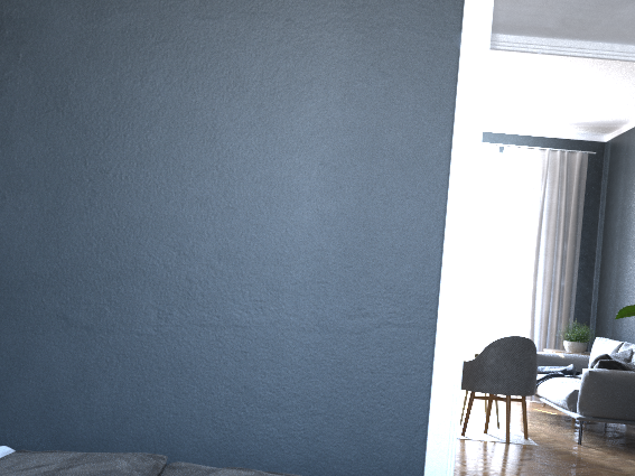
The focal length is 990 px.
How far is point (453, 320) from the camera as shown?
11.2 feet

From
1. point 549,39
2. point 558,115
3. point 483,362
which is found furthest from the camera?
point 558,115

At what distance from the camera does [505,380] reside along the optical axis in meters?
7.43

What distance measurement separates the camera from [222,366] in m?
3.44

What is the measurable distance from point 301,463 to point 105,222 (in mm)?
1080

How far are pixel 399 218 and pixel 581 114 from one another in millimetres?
7042

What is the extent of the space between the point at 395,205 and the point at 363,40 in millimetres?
587

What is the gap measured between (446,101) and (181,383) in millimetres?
1346

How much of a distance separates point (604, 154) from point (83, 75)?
340 inches

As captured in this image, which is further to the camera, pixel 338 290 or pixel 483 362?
pixel 483 362

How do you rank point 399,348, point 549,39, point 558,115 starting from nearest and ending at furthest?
point 399,348 → point 549,39 → point 558,115

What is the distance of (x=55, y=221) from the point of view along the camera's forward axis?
11.4 ft

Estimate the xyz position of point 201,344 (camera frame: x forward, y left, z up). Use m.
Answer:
(3.45, 0.40, -0.37)

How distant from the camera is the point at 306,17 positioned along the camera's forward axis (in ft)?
11.5

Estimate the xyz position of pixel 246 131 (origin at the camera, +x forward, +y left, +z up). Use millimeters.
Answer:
(3482, 246, 371)

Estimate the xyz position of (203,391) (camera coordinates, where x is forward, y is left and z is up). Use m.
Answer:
(3.44, 0.40, -0.53)

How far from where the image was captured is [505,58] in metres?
7.99

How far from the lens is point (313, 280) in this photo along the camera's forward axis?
3452mm

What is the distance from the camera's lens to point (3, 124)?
3497mm

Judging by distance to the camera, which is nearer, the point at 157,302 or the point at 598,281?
the point at 157,302

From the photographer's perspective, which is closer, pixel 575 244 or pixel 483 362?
pixel 483 362

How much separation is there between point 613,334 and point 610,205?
1.45m

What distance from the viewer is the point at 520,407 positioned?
1010 centimetres
